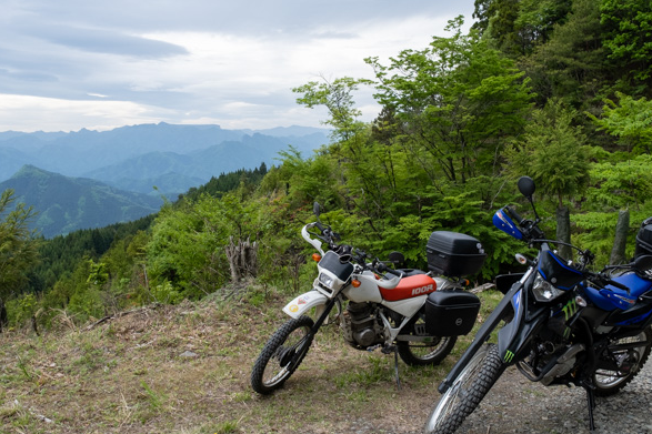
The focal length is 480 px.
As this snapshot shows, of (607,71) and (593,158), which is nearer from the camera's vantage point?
(593,158)

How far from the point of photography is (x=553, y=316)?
118 inches

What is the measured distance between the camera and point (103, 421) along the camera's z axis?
138 inches

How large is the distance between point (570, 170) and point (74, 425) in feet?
33.4

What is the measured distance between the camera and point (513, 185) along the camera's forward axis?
12.5 metres

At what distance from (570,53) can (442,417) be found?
80.3 ft

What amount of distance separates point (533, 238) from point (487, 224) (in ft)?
30.6

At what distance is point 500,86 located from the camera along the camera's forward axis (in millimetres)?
11914

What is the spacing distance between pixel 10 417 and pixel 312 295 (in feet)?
7.73

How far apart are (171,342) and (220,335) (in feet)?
1.62

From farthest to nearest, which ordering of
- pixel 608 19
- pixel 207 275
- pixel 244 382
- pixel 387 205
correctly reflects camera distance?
1. pixel 608 19
2. pixel 387 205
3. pixel 207 275
4. pixel 244 382

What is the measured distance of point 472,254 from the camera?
4099mm

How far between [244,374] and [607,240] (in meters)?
10.4

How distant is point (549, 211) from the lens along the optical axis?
1257 cm

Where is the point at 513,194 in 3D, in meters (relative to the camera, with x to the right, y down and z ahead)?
(4.92, -0.58, 12.50)

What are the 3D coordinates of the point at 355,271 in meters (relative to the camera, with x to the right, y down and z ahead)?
(0.24, 0.43, 3.78)

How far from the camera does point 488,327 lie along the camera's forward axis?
3076mm

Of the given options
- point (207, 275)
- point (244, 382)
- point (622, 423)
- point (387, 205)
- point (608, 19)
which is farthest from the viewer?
point (608, 19)

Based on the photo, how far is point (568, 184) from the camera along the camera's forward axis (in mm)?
10482

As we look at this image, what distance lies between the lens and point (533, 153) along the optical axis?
418 inches

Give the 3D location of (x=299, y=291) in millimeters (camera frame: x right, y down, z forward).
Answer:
(-354, 1001, 6508)

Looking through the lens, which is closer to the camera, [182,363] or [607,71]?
[182,363]

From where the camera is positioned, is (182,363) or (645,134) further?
(645,134)
